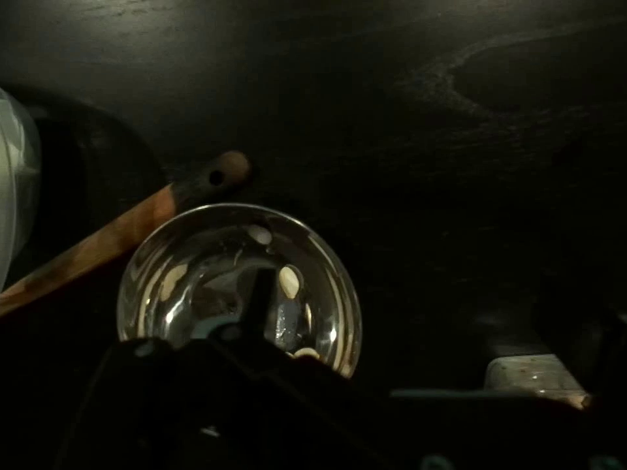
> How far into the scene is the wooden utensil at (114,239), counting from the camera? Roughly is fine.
approx. 282 millimeters
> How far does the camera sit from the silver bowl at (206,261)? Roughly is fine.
approx. 260 millimeters
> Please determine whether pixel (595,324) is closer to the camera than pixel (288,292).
yep
